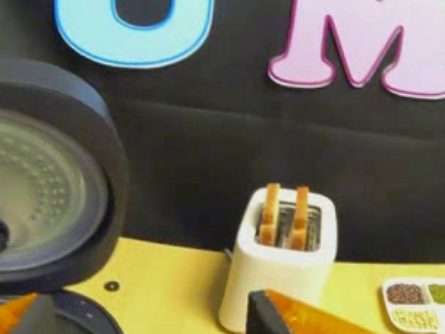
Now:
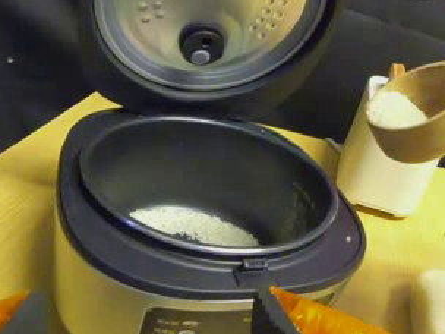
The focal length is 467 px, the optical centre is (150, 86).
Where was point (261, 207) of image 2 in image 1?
out of view
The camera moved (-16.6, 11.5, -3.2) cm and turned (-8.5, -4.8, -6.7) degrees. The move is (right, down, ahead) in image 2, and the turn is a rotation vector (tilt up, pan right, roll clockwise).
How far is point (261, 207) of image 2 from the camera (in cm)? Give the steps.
In image 1: out of view, so can't triangulate
Depth ≈ 42.6 cm
